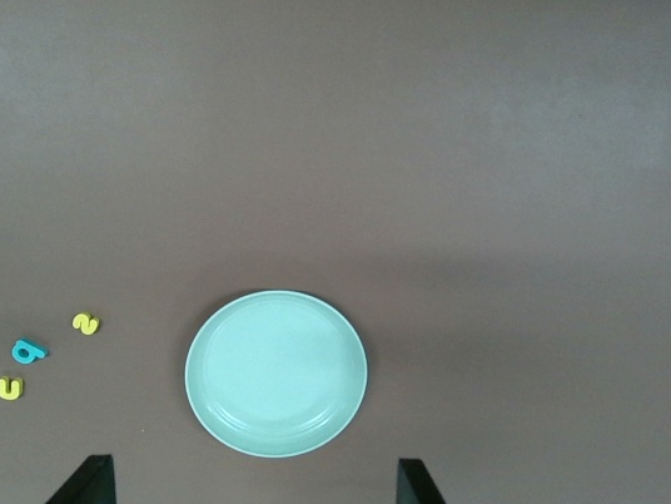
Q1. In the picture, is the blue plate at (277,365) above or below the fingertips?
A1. above

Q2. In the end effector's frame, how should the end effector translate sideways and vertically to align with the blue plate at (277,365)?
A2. 0.2 centimeters to the left / 6.6 centimeters down

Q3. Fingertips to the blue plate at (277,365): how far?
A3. 38.2 centimeters

